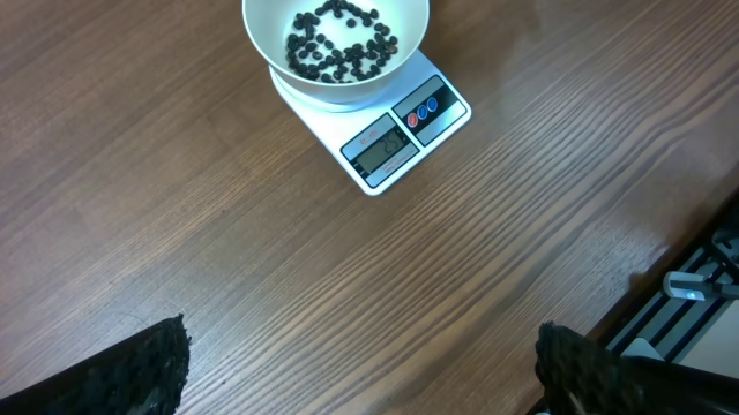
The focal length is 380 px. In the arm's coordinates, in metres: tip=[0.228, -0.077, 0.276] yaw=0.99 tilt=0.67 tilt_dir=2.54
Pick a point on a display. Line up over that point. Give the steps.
Display: at (388, 144)
Spot straight below the gripper: (365, 303)
Offset right in the image ≈ 0.023 m
Offset up in the image ≈ 0.163 m
Image right, in the arm's axes = (cos(yaw), sin(yaw)) = (cos(0.99), sin(0.99)) = (0.549, 0.836)
Image up, in the arm's axes = (-sin(yaw), cos(yaw)) = (-0.836, 0.549)
Move = offset right × image right + offset up × image up = 0.023 × (0.549, 0.836) + 0.163 × (-0.836, 0.549) = (-0.124, 0.109) m
New position = tip + move = (0.228, -0.077) + (-0.124, 0.109) = (0.104, 0.032) m
Length of the move = √((-0.124)² + 0.109²) = 0.165 m
Already lined up (within 0.02 m)? 0.165 ≥ 0.02, so no
